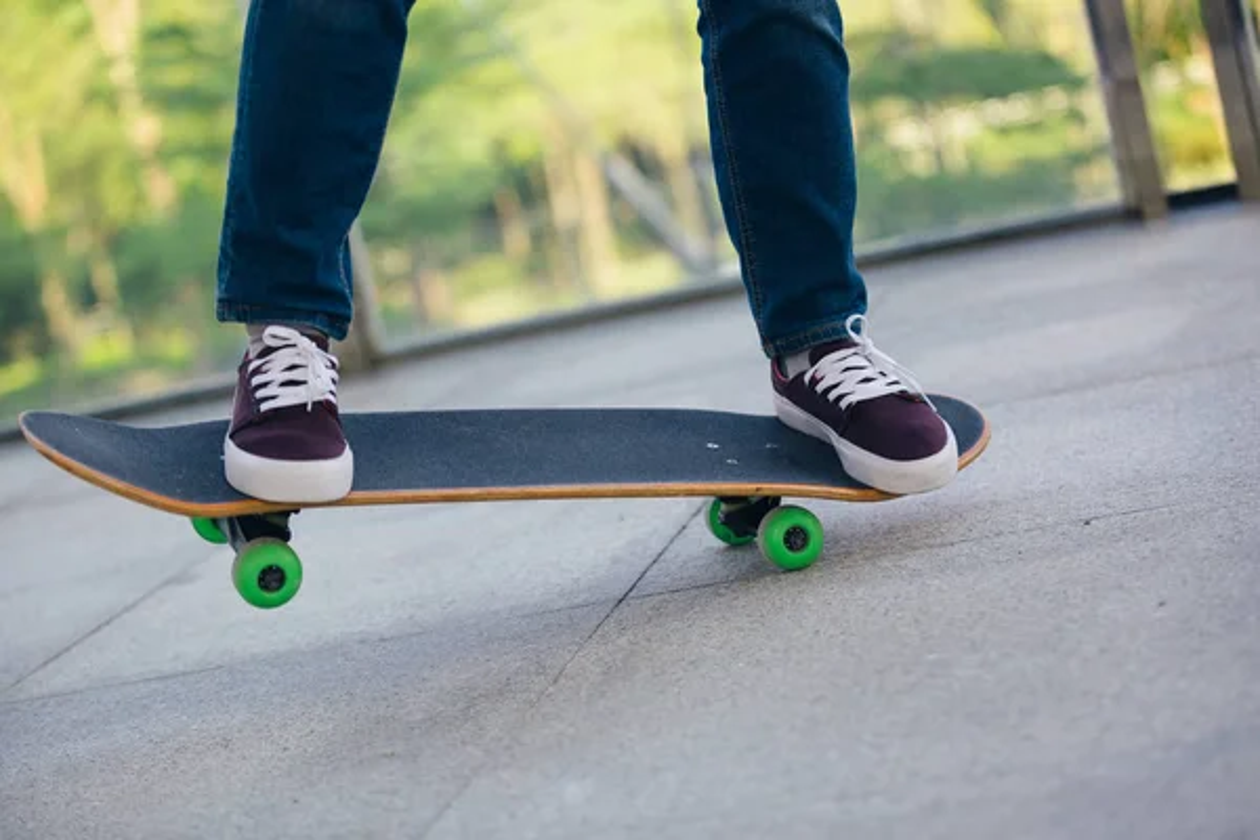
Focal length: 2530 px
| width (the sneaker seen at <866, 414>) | 9cm |
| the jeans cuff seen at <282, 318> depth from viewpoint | 203cm |
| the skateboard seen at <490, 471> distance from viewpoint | 208cm |
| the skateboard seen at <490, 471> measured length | 77cm |
